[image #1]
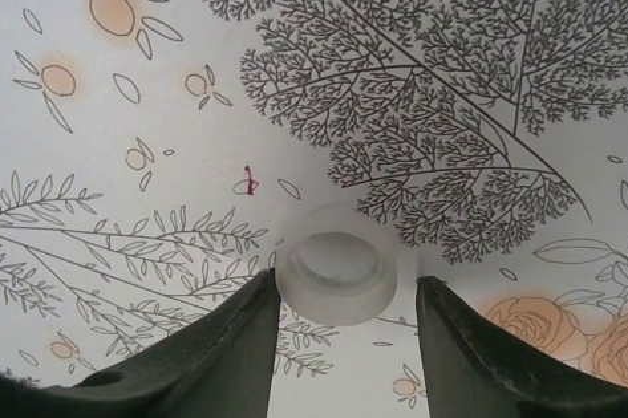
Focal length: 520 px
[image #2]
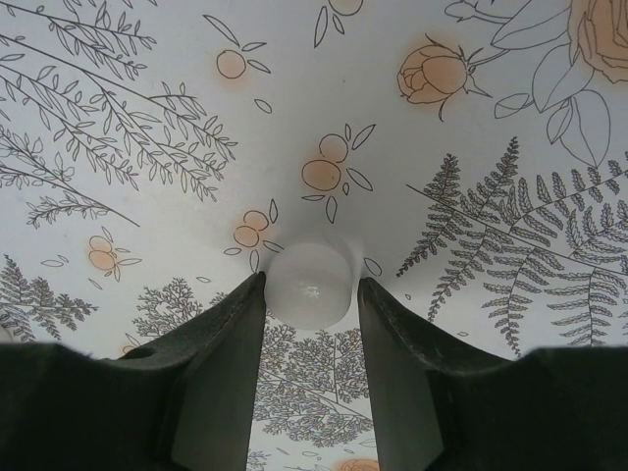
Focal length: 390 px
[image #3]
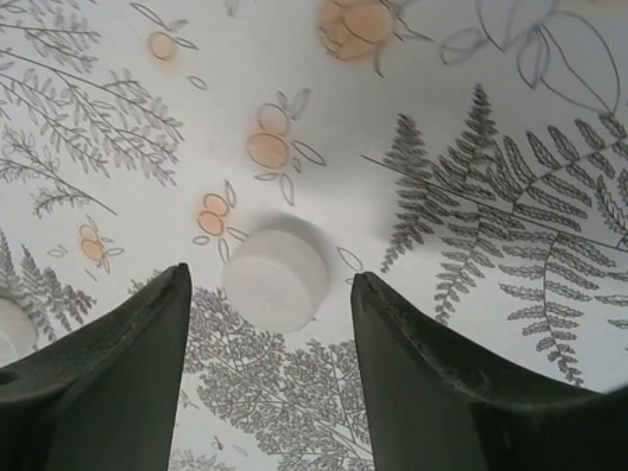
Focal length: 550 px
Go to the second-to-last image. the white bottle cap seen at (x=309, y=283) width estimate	0.03 metres
